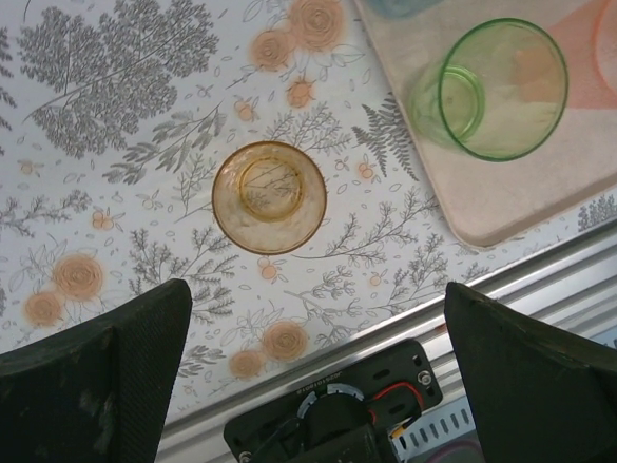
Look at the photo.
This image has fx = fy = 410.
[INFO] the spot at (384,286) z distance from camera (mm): 366
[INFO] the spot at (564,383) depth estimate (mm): 75
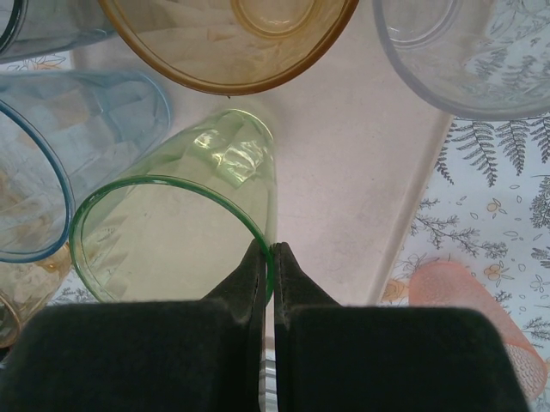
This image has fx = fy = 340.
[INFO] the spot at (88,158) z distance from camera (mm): 152
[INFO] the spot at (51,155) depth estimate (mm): 130
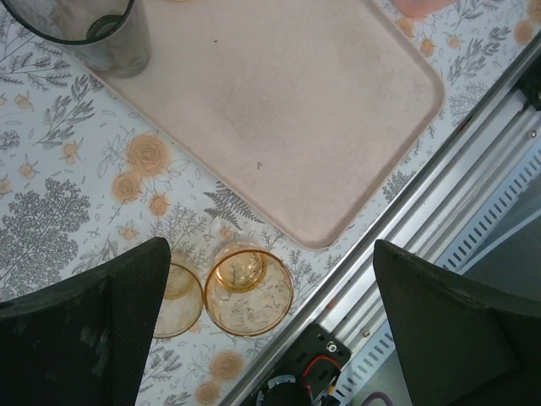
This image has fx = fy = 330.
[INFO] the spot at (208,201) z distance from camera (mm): 376
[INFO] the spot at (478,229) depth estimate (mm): 450
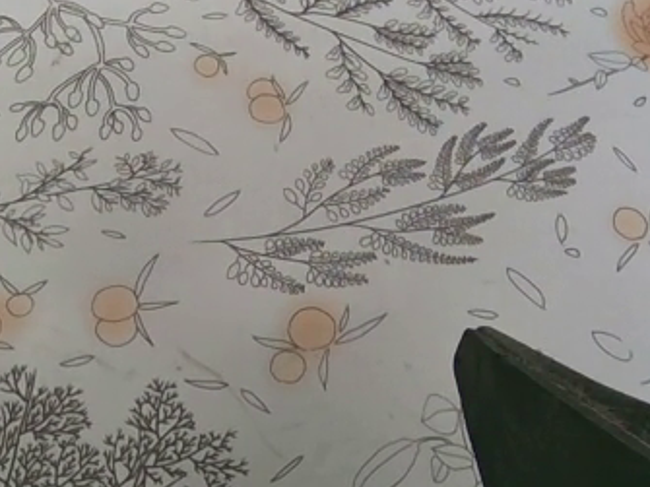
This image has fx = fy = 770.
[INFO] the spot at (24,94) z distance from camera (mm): 192
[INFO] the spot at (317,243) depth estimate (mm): 193
